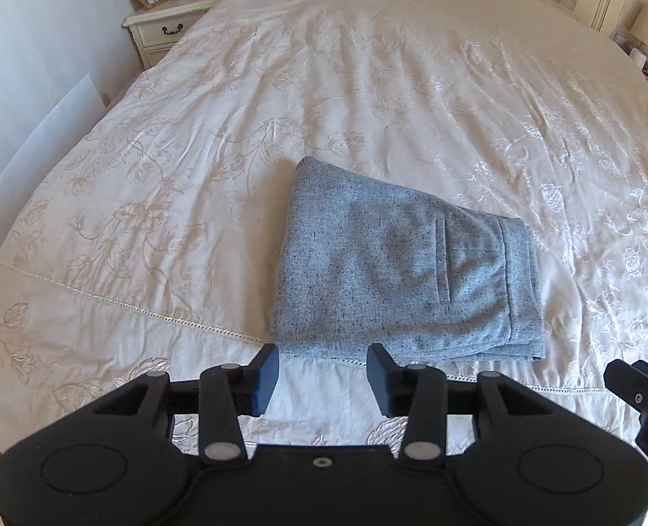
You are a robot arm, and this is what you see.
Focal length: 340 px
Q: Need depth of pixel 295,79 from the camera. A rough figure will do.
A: 0.60 m
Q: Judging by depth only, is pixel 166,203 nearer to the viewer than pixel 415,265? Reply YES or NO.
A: NO
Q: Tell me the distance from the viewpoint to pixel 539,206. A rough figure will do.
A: 0.44 m
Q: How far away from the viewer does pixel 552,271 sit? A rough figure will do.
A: 0.39 m
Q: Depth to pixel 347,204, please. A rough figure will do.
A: 0.40 m
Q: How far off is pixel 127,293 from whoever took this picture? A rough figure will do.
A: 0.37 m
